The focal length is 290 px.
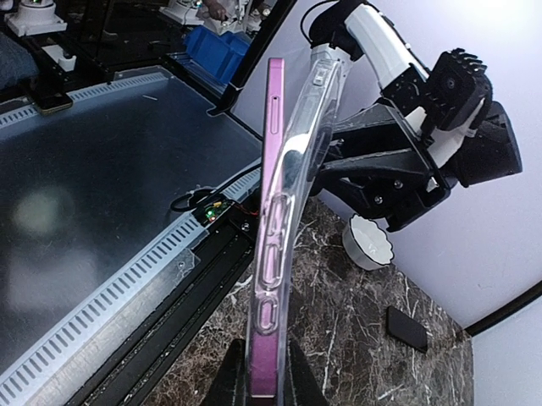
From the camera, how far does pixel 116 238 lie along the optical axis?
35.8cm

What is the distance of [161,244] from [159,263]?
0.099 ft

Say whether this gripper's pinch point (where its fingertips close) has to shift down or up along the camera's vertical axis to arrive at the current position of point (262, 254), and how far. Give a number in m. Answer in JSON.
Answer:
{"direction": "up", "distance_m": 0.038}

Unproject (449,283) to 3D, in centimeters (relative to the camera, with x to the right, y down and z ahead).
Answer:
(53.5, 23.0, 69.3)

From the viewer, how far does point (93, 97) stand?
0.505 meters

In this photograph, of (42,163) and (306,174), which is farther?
(42,163)

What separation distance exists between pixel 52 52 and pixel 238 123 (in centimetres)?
53.8

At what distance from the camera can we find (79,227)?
335mm

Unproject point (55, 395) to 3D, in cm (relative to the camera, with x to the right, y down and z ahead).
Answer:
(-21.2, 19.6, 19.7)

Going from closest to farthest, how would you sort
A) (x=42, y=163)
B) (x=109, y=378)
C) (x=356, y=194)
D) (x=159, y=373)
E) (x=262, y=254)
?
(x=262, y=254)
(x=356, y=194)
(x=109, y=378)
(x=159, y=373)
(x=42, y=163)

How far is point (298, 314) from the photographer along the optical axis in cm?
43.6

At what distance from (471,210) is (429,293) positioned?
285mm

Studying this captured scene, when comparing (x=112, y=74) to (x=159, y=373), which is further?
(x=112, y=74)

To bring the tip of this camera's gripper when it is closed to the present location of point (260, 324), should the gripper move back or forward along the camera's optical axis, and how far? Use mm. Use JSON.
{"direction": "back", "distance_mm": 21}

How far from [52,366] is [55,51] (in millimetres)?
720

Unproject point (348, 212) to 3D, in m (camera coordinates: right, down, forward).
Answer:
(0.217, 0.023, 0.715)

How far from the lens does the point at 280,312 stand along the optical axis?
7.5 centimetres

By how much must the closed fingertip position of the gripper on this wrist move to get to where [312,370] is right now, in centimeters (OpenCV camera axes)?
(7.4, 19.5, 28.4)

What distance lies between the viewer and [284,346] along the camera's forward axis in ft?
0.236

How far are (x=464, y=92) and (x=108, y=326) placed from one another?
39.3 centimetres

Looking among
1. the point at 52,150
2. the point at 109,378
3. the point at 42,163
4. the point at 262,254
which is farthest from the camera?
the point at 52,150

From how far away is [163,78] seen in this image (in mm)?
691

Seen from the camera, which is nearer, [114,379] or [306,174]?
[306,174]

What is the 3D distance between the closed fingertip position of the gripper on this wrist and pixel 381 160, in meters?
0.136

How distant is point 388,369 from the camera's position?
0.444 metres

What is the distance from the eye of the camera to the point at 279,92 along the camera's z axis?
0.107m

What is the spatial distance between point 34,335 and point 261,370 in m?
0.306
